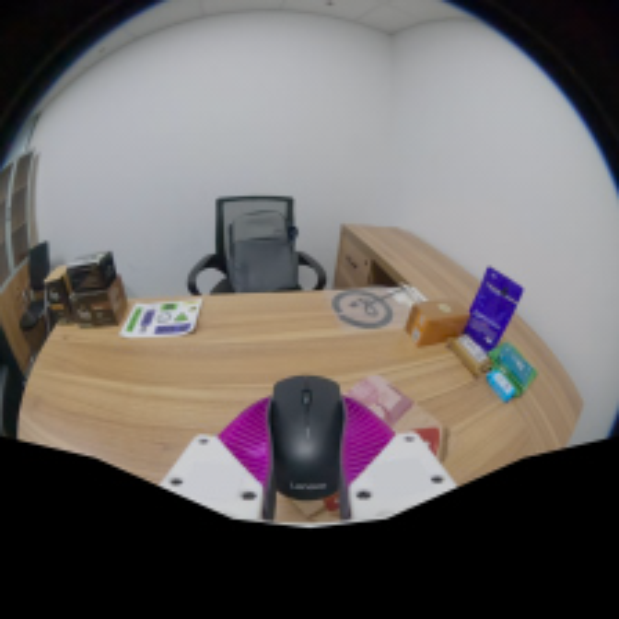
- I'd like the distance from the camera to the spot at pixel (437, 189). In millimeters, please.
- about 1114 mm
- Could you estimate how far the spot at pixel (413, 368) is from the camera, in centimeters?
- about 44.4 cm
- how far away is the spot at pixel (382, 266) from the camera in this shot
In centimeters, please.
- about 95.0 cm
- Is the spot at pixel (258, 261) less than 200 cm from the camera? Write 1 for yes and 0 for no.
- 1
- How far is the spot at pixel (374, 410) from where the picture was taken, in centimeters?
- about 35.6 cm
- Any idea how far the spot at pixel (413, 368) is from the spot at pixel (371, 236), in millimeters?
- about 922 mm
